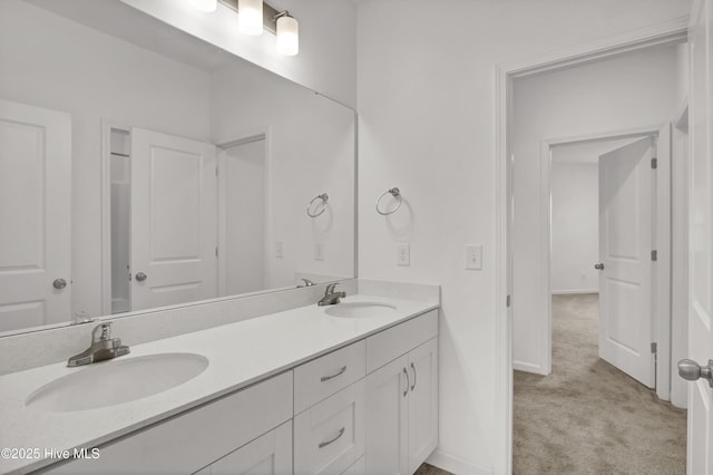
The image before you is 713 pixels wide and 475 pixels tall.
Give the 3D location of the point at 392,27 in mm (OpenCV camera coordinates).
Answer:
(204, -1184, 2137)

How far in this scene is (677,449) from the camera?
2119 mm

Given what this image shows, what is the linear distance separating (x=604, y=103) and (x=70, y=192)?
11.6 feet

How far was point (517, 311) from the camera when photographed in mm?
3365

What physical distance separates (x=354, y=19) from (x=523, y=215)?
7.09ft

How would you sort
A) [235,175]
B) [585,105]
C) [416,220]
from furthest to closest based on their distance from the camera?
[585,105] > [416,220] > [235,175]

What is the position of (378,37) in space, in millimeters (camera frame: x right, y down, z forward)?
(126, -1159, 2197)

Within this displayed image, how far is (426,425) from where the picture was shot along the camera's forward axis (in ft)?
6.06

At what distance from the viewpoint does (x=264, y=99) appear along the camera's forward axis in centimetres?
177

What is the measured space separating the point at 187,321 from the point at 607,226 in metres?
3.56

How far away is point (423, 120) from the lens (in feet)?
6.66

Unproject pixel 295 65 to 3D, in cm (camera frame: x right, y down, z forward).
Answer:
(-31, -87, 191)

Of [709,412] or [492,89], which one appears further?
[492,89]

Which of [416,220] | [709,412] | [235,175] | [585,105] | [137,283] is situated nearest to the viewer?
[709,412]

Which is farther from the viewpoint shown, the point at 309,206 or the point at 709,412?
the point at 309,206

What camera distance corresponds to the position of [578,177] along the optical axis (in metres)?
7.02

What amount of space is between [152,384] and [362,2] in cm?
224

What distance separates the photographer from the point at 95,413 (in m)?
0.79

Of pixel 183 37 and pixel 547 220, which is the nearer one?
pixel 183 37

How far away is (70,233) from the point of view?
116 centimetres

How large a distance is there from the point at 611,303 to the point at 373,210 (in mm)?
2558

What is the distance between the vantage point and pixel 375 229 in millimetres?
2213

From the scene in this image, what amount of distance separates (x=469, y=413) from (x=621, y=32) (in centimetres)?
183
